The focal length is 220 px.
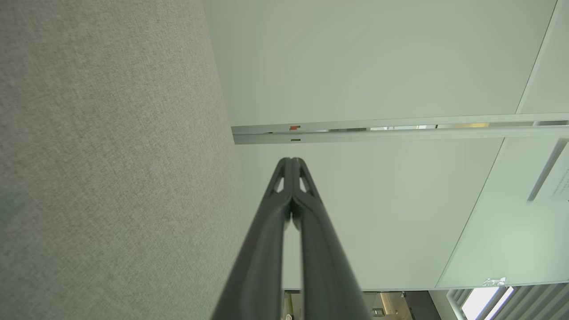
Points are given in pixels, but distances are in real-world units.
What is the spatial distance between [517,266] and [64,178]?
1734 mm

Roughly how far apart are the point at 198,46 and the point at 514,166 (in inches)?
46.29

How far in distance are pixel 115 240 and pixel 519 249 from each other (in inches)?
62.72

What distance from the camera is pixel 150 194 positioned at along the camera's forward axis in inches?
7.89

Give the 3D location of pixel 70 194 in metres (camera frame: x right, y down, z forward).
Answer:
(-0.137, 0.027, 0.132)

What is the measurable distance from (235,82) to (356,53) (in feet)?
1.258

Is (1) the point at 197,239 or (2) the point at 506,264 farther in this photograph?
(2) the point at 506,264

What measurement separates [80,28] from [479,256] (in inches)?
61.39

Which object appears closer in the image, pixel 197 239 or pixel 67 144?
pixel 67 144

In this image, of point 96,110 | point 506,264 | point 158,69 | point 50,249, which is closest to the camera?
point 50,249

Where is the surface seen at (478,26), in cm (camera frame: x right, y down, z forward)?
(54.9, -35.7, 58.7)

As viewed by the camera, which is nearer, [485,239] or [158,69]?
[158,69]

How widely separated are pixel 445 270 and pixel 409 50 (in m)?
1.138

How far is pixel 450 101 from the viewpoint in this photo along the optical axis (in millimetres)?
696

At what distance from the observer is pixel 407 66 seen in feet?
2.136

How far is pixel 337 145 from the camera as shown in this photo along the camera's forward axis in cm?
79.5

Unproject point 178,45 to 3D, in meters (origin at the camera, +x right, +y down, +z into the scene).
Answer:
(-0.127, -0.127, 0.255)

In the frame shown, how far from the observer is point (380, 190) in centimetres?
88.5

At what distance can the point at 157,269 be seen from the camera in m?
0.205

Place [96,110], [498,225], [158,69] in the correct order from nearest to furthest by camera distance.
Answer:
[96,110]
[158,69]
[498,225]

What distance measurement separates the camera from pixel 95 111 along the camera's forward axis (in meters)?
0.150

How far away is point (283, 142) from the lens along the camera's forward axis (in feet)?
2.621

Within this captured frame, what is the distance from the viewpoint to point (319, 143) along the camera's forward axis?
794 mm
